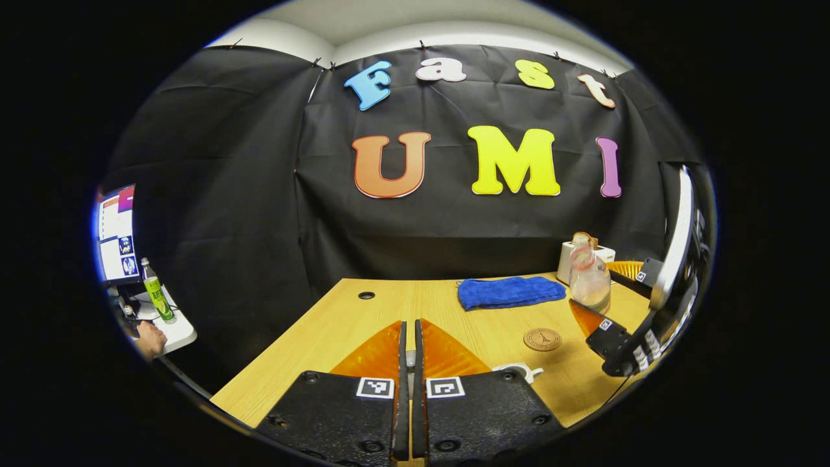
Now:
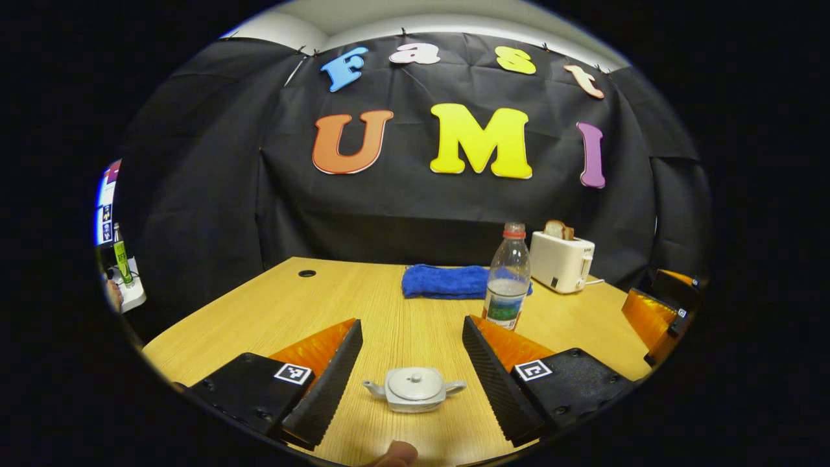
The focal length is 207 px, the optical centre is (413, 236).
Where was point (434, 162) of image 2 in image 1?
[475, 184]
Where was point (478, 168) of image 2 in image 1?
[515, 189]
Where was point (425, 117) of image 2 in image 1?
[461, 139]
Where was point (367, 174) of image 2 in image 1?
[413, 198]
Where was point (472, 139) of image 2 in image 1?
[507, 160]
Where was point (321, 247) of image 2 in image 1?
[372, 269]
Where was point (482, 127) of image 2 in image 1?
[515, 148]
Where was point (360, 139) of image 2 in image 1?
[402, 162]
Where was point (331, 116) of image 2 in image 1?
[367, 137]
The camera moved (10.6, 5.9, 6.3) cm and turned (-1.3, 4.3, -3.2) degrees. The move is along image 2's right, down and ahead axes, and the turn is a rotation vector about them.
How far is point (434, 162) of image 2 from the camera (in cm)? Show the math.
In image 1: (475, 184)
Lens distortion: too large to triangulate
Depth by eye ~ 60.9 cm
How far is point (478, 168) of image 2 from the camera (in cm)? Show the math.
In image 1: (515, 189)
Lens distortion: too large to triangulate
Depth by eye ~ 59.1 cm
